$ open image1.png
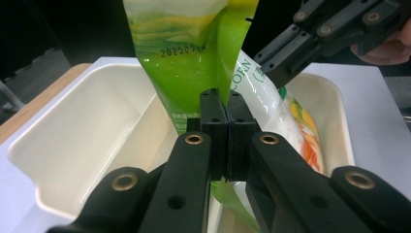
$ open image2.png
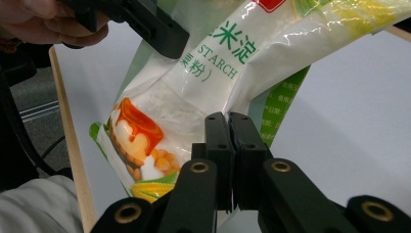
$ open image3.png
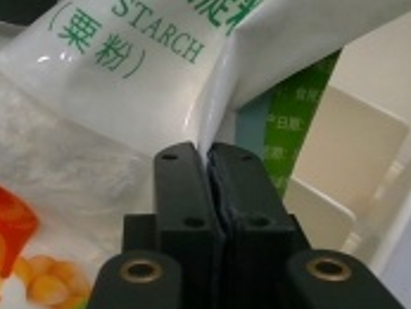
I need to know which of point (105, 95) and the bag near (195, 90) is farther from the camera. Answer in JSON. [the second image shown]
{"answer": "point (105, 95)"}
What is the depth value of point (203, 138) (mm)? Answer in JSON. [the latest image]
{"answer_mm": 99}
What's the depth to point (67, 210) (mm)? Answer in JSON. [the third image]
{"answer_mm": 100}
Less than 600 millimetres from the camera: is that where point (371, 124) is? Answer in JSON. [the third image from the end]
{"answer": true}
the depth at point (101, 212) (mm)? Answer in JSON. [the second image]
{"answer_mm": 190}
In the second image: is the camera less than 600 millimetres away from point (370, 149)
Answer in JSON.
{"answer": true}
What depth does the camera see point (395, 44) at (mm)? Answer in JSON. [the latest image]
{"answer_mm": 253}
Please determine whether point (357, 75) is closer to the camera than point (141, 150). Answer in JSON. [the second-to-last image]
{"answer": false}
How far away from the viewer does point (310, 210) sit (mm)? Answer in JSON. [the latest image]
{"answer_mm": 180}
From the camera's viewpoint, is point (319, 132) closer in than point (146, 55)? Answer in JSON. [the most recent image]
{"answer": false}
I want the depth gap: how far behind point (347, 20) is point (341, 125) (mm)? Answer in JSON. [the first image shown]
{"answer_mm": 20}
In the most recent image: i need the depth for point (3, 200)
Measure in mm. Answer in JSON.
{"answer_mm": 111}
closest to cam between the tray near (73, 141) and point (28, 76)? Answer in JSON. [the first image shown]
{"answer": "tray near (73, 141)"}
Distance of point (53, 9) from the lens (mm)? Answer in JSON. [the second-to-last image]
{"answer_mm": 143}
